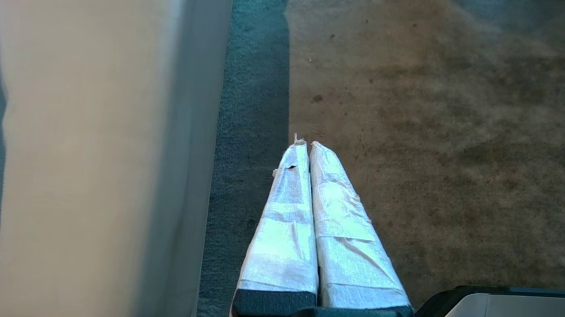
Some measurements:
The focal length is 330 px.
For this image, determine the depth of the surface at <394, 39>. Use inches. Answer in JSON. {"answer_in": 33.3}
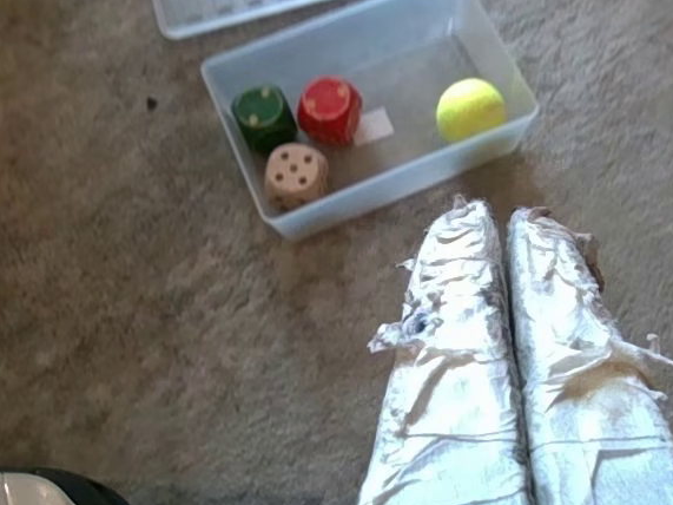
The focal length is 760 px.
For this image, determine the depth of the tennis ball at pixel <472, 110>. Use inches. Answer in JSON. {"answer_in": 27.7}
